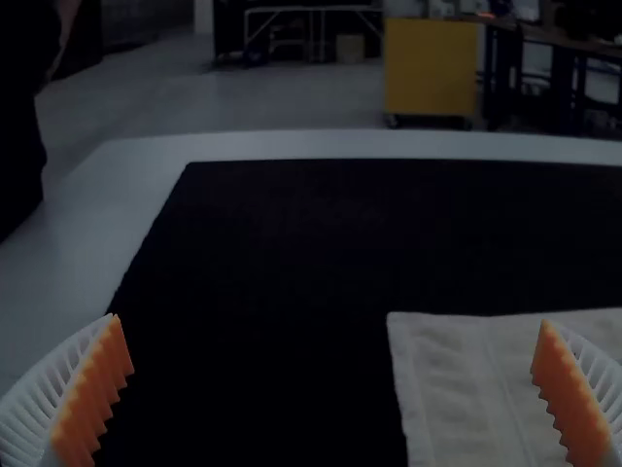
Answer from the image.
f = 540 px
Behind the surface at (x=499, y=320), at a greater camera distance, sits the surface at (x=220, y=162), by 15.7 inches.
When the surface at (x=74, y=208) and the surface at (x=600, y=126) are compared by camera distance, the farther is the surface at (x=600, y=126).
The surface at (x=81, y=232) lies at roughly 25.3 inches from the camera.
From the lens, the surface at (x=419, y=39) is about 124.4 inches away.
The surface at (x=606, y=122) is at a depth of 143.0 inches.
